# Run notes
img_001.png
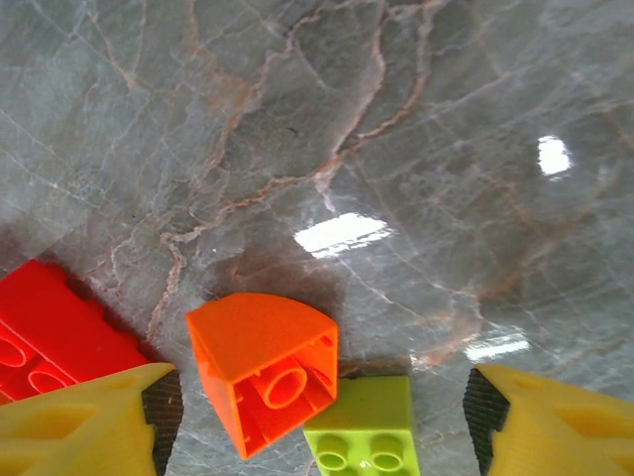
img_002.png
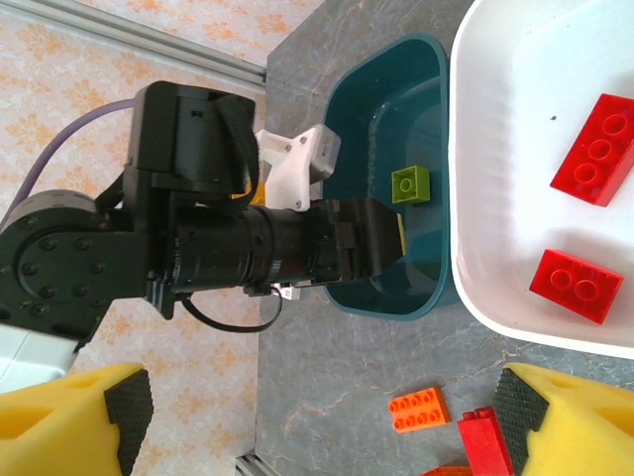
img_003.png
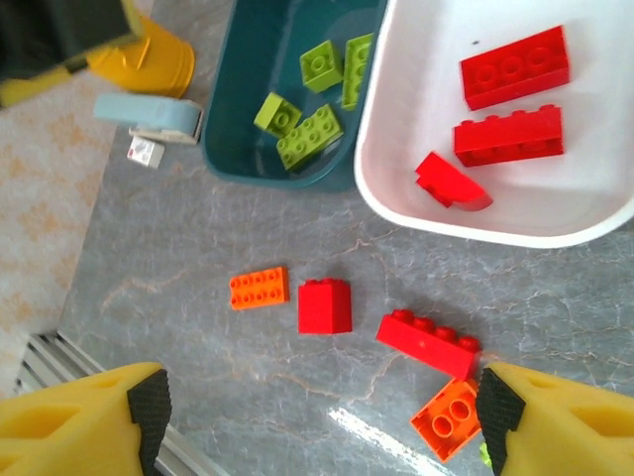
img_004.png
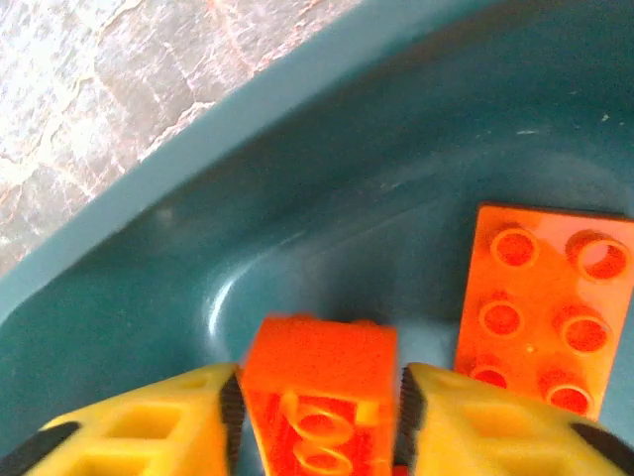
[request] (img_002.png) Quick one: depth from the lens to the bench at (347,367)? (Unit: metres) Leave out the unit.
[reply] 0.467
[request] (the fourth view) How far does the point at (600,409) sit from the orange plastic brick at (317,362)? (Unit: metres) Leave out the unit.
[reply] 0.072
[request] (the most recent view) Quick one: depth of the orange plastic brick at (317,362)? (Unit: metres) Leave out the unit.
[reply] 0.087
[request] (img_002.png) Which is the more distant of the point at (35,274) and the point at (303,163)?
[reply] point at (303,163)
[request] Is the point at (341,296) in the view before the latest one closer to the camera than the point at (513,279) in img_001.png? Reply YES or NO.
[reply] NO
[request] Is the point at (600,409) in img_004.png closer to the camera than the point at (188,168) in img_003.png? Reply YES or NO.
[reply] YES
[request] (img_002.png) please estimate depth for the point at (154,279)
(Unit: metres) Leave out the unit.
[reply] 0.211
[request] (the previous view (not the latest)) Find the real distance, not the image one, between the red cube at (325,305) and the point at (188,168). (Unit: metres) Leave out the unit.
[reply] 0.268
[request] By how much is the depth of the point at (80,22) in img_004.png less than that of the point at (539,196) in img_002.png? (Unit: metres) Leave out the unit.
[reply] 0.165
